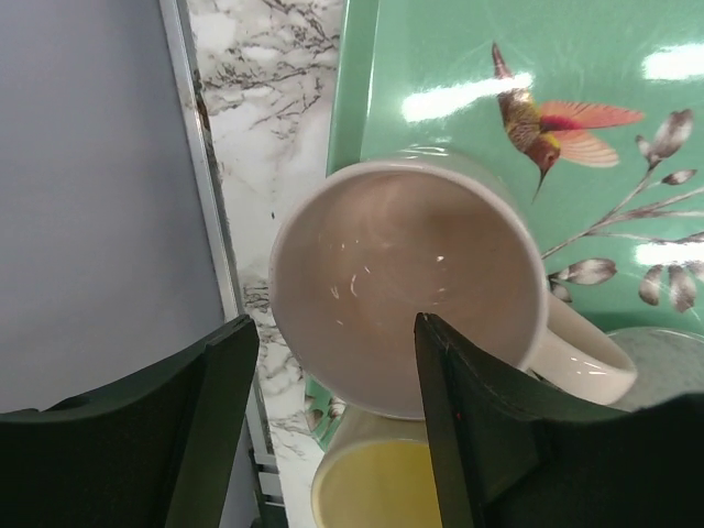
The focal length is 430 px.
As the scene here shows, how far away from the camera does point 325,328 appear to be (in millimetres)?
163

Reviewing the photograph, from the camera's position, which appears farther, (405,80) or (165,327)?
(165,327)

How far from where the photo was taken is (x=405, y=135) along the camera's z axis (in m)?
0.20

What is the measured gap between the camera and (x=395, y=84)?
19.7 cm

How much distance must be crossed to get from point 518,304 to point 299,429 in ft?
0.62

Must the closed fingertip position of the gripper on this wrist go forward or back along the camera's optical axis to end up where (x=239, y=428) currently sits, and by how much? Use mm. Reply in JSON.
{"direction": "back", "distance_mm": 25}

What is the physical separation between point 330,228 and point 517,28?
0.376 ft

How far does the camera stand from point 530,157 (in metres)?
0.19

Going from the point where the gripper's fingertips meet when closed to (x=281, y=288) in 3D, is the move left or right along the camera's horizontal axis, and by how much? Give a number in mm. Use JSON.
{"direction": "left", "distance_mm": 18}

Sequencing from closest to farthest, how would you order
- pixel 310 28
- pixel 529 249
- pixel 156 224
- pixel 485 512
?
pixel 485 512
pixel 529 249
pixel 310 28
pixel 156 224

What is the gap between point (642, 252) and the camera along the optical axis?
19.3cm

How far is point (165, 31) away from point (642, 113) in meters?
0.24

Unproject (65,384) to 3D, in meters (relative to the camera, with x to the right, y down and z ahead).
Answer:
(-0.128, 0.051, 0.188)

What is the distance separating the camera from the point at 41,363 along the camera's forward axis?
17.8 centimetres

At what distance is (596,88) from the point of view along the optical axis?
178 millimetres

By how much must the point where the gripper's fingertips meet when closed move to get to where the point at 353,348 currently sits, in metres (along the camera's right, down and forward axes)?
(0.006, 0.012, 0.019)

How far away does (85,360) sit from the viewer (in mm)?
198

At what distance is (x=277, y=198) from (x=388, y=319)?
9.3cm

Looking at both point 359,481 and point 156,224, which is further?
point 156,224

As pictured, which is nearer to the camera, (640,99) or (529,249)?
(529,249)

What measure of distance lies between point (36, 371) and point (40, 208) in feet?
0.22

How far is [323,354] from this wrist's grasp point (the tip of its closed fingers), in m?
0.01

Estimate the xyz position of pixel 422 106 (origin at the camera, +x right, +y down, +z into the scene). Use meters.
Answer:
(0.031, -0.075, 0.197)

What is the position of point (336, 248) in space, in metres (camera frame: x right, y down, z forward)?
(-0.008, -0.009, 0.183)

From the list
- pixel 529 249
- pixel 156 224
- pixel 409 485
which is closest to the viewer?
pixel 529 249

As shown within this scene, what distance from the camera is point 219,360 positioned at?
0.349 feet

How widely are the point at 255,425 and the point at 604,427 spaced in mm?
301
